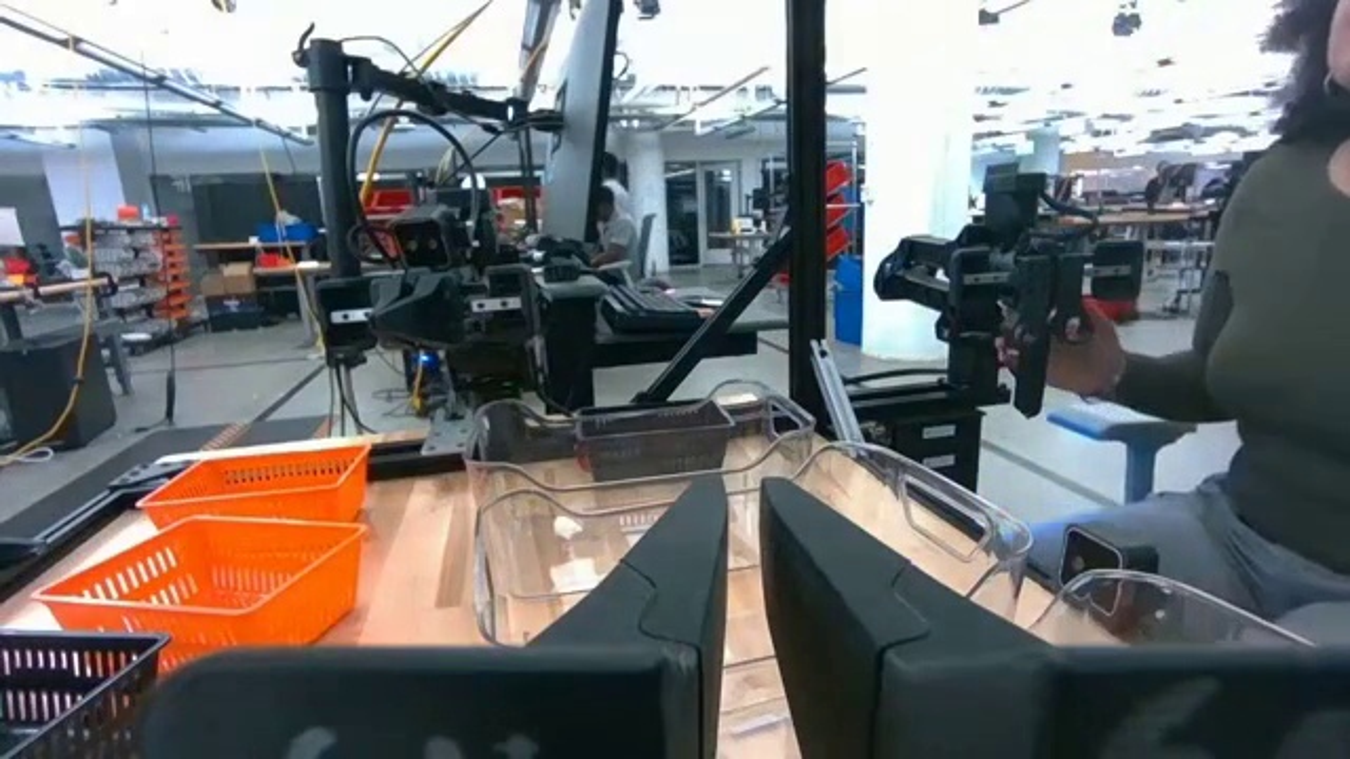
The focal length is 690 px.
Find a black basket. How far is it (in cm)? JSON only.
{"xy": [76, 675], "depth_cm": 35.0}
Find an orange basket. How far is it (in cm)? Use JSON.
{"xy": [226, 582], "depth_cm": 46.2}
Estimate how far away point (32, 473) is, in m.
2.54
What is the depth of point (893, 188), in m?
3.23
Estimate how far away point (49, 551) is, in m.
0.48
